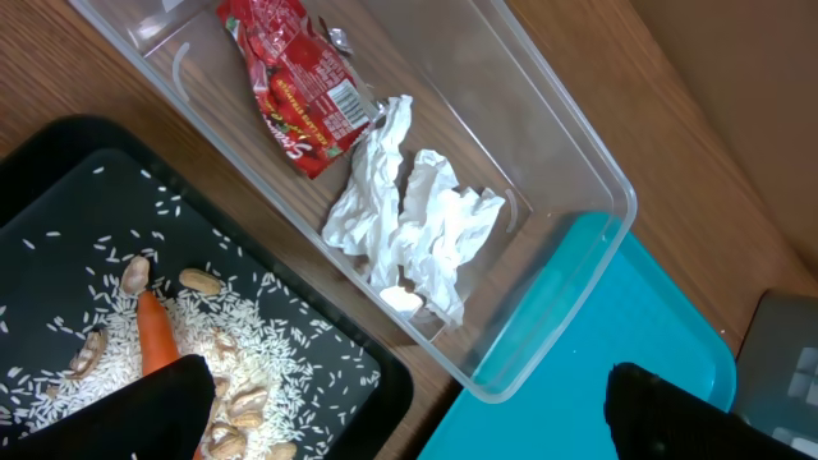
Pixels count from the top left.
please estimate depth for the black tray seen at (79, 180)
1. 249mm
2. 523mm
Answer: 1.
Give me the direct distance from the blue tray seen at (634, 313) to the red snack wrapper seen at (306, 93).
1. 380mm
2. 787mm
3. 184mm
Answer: 1.
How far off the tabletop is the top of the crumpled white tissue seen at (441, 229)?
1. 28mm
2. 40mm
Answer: 1.
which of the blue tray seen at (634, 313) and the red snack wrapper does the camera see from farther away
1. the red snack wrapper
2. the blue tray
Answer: 2.
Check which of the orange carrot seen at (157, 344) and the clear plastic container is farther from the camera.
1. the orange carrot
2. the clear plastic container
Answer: 2.
